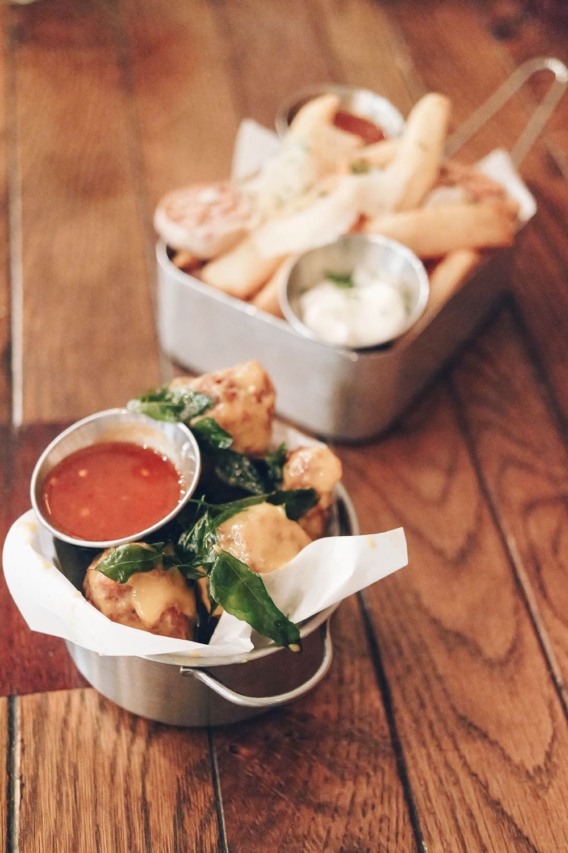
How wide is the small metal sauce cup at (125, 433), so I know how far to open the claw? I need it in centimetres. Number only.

6.5

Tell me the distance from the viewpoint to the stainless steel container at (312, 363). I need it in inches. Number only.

21.8

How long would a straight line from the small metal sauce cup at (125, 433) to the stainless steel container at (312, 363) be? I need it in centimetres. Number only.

10.9

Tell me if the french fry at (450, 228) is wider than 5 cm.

no

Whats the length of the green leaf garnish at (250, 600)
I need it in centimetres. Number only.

4.1

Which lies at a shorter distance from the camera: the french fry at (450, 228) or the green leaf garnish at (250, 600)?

green leaf garnish

